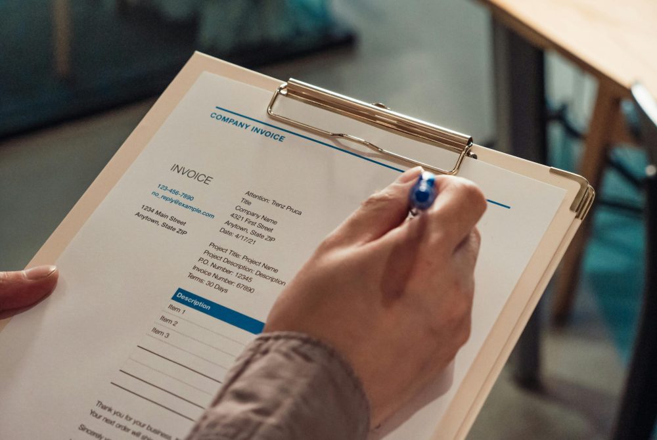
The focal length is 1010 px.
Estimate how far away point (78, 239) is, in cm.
88.1
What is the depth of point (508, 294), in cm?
81.3
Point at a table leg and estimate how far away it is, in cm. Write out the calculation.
Pixel: (521, 144)
Endpoints: (511, 31), (532, 385)
Size in the image = √((532 − 511)² + (385 − 31)²) = 355 px
Actual size ≈ 55.0 cm
Depth = focal length × actual size / size in the image = 1010 × 55.0 / 355 = 156.5 cm
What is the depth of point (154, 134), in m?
0.93
